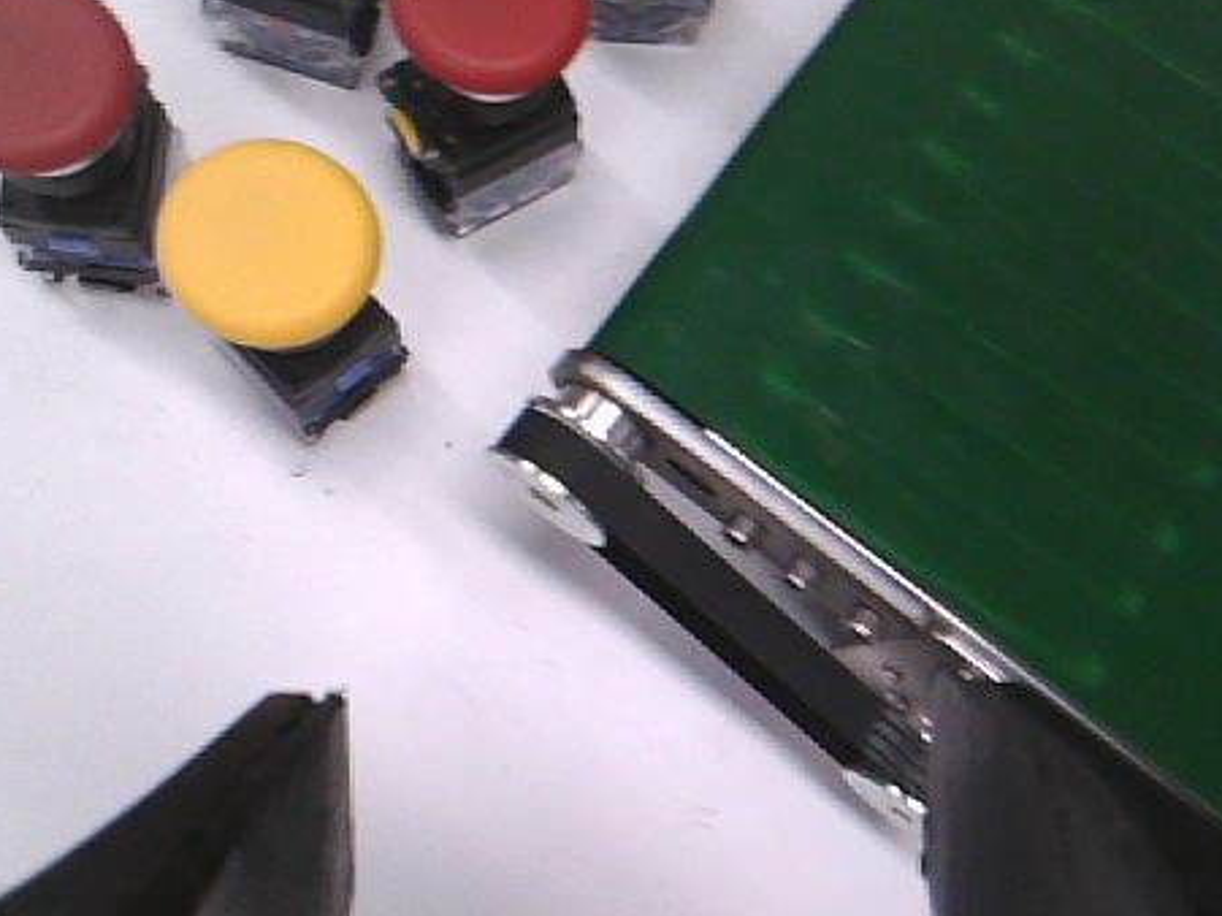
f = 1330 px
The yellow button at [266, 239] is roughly 39mm across.
